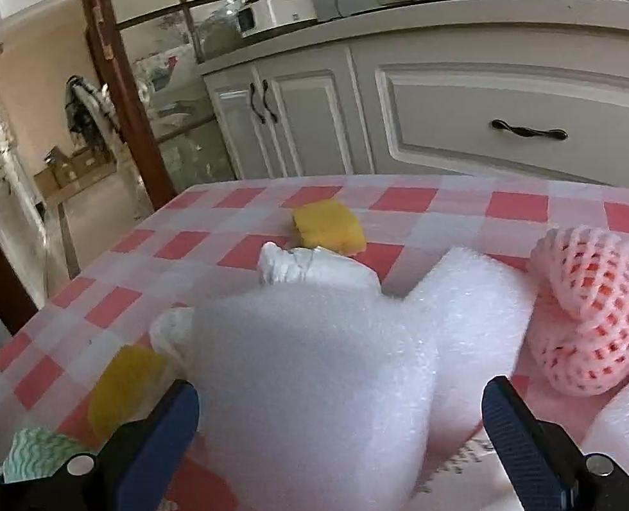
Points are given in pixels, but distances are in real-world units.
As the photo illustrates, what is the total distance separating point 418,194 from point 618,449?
1.075ft

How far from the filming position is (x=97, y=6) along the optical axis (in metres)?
1.061

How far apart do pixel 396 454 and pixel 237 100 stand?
1238mm

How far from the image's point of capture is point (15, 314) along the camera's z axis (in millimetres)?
1117

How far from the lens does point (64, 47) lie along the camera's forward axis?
143.10 inches

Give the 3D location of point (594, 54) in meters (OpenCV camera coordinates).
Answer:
(0.361, -0.275, 0.376)

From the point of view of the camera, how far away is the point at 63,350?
32.6 cm

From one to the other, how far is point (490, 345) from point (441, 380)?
0.077ft

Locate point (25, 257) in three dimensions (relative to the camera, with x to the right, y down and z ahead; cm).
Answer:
(-178.8, -1.8, 196.9)

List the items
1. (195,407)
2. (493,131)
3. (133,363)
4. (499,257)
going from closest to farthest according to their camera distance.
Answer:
(195,407) → (133,363) → (499,257) → (493,131)

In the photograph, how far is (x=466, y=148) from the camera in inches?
25.46

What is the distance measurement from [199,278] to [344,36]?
1.908 feet

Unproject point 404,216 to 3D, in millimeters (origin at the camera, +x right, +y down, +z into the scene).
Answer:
(84, -38, 364)

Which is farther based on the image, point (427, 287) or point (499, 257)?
point (499, 257)

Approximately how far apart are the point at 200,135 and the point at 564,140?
140.0 centimetres

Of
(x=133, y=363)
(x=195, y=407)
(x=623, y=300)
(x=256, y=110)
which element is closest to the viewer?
(x=195, y=407)

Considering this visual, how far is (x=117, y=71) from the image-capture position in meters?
1.199

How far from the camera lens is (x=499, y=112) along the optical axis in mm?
553

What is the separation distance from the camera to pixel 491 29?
1.566ft

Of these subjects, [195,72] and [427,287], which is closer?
[427,287]

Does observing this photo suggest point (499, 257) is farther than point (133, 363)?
Yes

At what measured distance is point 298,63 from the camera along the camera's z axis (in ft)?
2.859

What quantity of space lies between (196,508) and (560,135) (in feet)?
1.996
